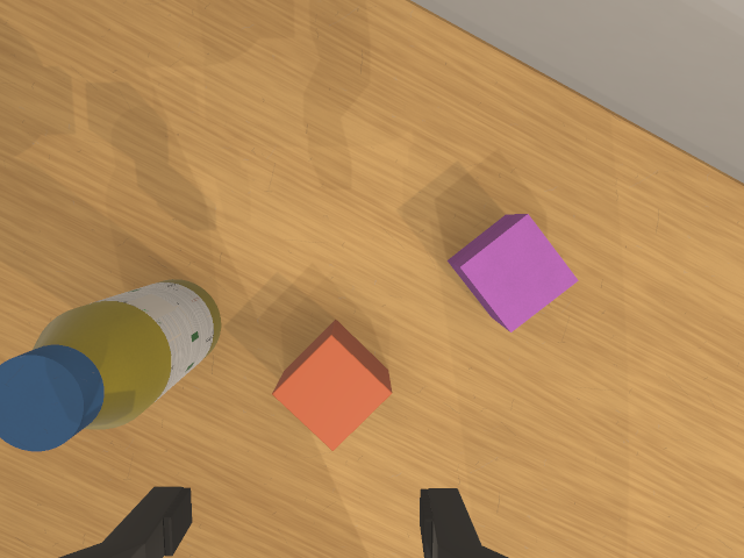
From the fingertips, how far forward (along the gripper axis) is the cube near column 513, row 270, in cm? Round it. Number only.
9

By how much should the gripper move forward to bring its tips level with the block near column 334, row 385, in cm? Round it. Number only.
9

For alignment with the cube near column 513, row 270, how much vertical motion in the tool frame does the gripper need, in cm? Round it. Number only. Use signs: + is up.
6

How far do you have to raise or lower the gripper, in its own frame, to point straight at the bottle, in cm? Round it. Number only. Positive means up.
4

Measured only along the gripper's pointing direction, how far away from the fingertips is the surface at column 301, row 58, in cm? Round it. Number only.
13

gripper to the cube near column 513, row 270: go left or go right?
right

